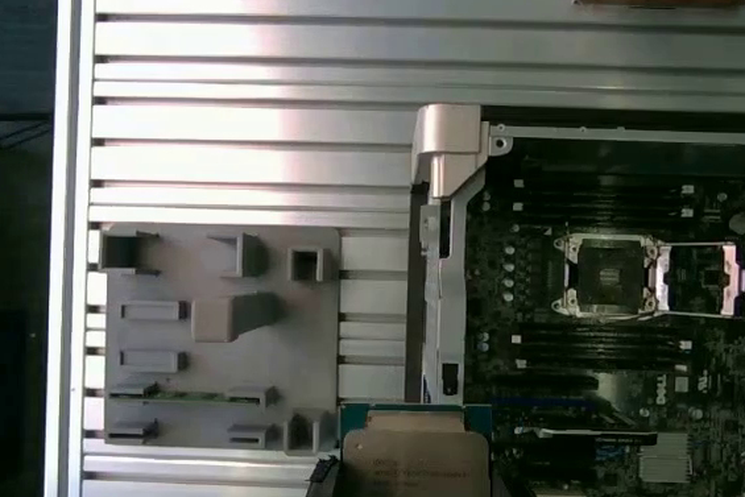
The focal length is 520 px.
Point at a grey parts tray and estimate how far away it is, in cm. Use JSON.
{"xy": [223, 314], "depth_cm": 34.7}
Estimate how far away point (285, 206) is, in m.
0.491
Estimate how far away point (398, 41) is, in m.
0.490
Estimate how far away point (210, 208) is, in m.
0.493
